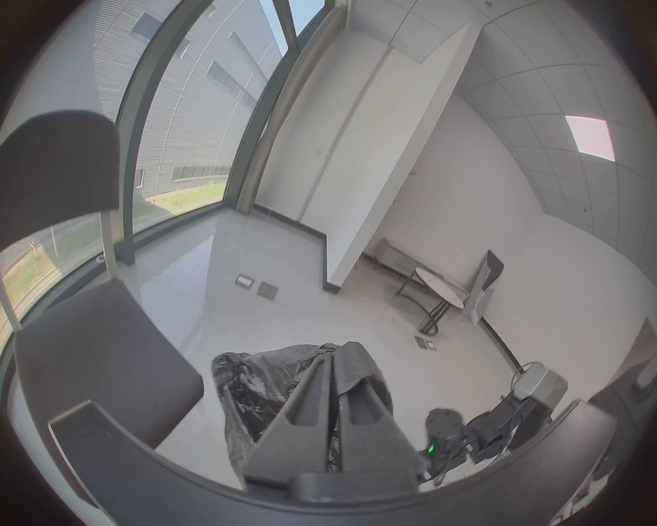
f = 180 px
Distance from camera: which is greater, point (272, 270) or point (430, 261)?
point (430, 261)

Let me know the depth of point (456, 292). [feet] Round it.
9 feet

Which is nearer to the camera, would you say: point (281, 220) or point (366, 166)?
point (366, 166)

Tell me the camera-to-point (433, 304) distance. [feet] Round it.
8 feet

